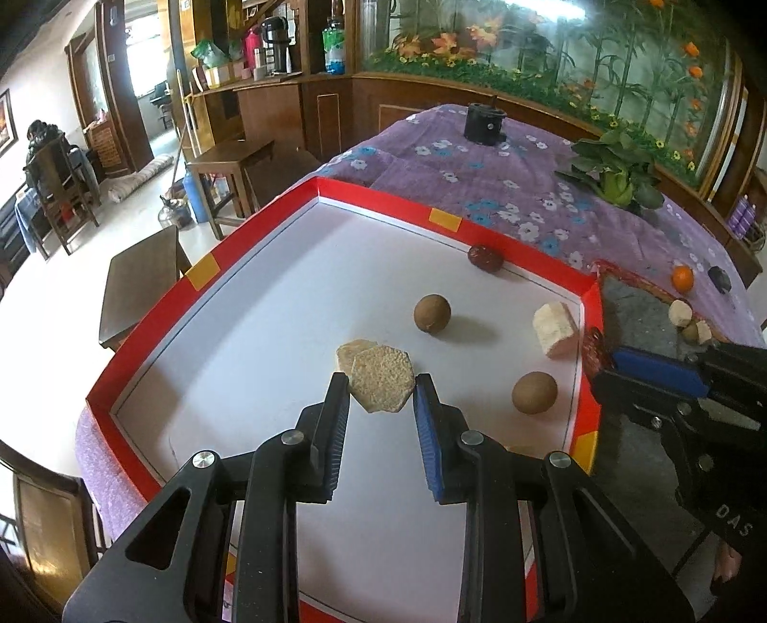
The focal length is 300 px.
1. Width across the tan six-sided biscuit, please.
1.0in
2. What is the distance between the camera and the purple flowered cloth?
13.4in
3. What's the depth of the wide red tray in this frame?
8.5in
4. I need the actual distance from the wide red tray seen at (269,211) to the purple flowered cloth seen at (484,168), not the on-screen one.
11.1in
